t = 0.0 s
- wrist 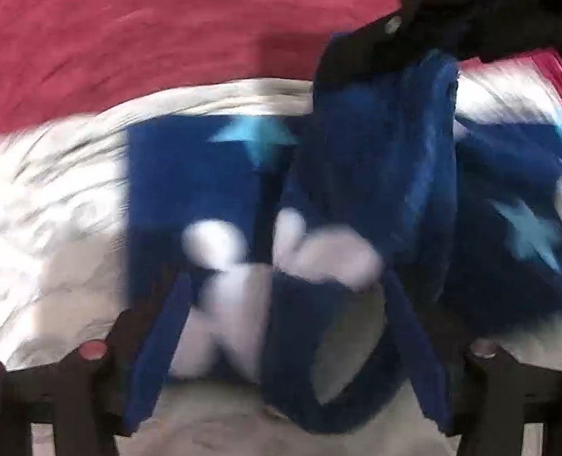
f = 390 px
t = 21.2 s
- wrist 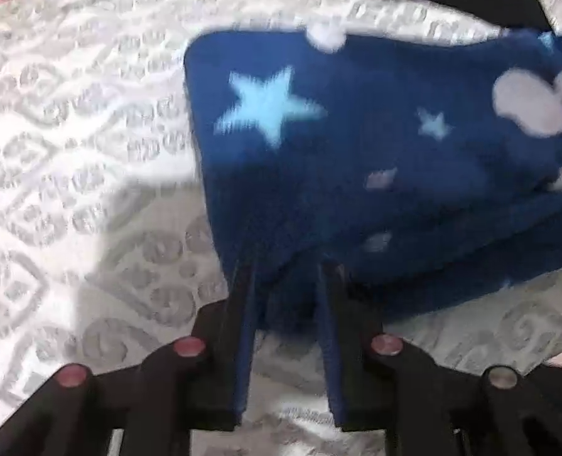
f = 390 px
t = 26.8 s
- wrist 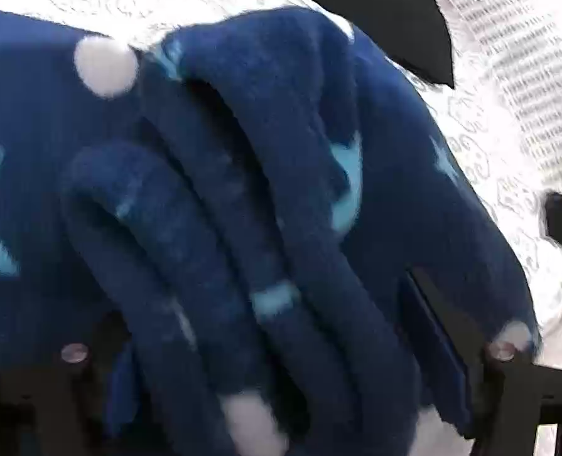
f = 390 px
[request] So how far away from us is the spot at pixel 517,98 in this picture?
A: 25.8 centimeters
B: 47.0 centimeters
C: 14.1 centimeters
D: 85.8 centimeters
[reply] B
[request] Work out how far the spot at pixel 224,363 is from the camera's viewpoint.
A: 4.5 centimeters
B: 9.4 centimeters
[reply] B
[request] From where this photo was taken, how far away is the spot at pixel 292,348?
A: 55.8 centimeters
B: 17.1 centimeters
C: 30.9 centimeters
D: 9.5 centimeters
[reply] D
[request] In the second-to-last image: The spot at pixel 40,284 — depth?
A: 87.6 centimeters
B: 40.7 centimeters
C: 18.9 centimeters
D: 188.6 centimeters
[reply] C
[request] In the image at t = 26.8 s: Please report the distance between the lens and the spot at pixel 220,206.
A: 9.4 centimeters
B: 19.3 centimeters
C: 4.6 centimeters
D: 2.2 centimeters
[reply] A
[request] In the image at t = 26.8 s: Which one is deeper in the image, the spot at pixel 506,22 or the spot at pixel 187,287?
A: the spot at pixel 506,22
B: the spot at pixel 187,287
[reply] A
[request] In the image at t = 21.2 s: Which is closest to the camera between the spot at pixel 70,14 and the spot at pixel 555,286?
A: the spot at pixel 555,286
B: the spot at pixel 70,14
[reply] A
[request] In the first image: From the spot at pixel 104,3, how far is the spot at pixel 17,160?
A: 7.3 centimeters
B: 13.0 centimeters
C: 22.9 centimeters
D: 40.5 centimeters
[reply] B
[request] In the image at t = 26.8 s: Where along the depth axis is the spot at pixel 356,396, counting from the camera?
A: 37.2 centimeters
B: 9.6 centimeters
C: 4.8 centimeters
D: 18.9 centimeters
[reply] B
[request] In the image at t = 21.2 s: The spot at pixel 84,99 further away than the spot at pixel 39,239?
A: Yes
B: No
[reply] A
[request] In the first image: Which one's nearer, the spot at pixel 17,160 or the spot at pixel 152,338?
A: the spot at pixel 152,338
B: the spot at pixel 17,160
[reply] A
